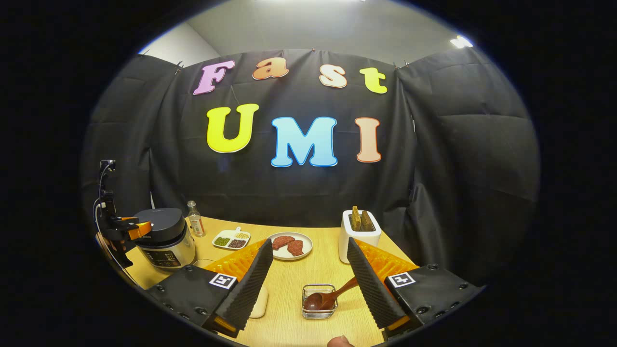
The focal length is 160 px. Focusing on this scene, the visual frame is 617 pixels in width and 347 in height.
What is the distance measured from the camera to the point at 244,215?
86.5cm

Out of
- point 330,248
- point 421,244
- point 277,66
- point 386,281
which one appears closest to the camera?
point 386,281

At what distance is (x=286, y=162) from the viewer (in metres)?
0.86

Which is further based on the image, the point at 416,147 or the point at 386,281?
the point at 416,147

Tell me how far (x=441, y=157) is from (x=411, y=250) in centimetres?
65.2

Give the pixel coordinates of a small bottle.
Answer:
(195, 219)

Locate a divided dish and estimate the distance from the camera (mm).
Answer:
[230, 239], 575 mm

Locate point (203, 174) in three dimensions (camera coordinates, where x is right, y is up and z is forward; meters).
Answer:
(-0.657, 0.015, 0.794)

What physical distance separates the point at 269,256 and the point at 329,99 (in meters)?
0.99

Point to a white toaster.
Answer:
[359,236]

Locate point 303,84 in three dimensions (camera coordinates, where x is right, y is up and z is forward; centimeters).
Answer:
(-3.8, 66.8, 83.3)

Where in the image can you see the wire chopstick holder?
[319,315]

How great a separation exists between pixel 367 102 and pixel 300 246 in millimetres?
1041

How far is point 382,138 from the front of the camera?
3.029ft

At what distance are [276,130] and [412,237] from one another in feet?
3.60

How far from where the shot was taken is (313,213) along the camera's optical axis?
3.007 ft

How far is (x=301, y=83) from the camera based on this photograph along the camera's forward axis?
0.83m

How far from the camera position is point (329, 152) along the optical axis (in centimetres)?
88.3

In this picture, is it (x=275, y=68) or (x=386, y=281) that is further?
(x=275, y=68)

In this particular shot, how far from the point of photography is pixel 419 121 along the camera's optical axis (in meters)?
0.78

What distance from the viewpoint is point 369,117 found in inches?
35.59
